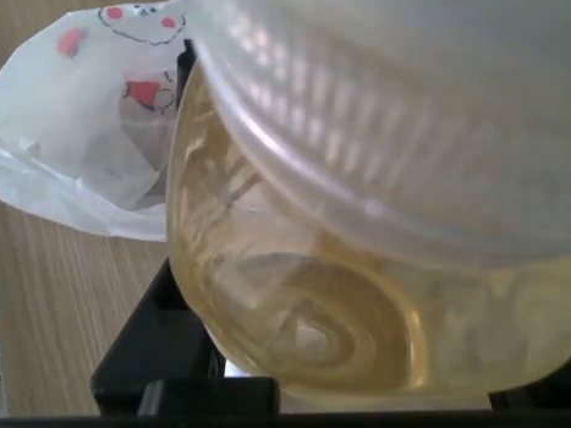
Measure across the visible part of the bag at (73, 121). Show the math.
Real span ≈ 17.5 cm
Edges: (63, 224), (86, 10)
Span in the image = √((86 − 63)² + (224 − 10)²) = 215 px
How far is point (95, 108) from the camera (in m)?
0.377
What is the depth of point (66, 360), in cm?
27.2
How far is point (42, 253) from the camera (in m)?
0.313
